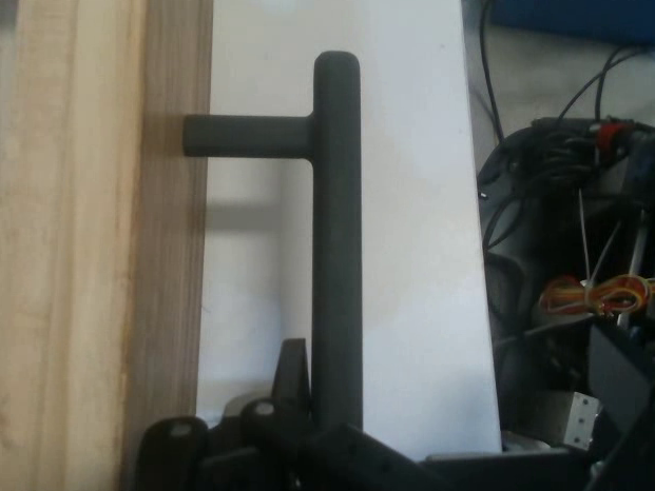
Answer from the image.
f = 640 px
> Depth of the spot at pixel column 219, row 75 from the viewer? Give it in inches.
Around 10.9 inches.
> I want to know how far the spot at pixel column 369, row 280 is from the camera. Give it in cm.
Around 26.3 centimetres.
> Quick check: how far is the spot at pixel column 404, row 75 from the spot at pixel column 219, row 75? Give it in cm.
Around 8.1 centimetres.
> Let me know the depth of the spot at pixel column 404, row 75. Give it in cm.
Around 28.2 centimetres.
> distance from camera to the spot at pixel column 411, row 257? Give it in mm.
Around 265 millimetres.
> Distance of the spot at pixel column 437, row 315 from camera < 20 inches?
Yes.
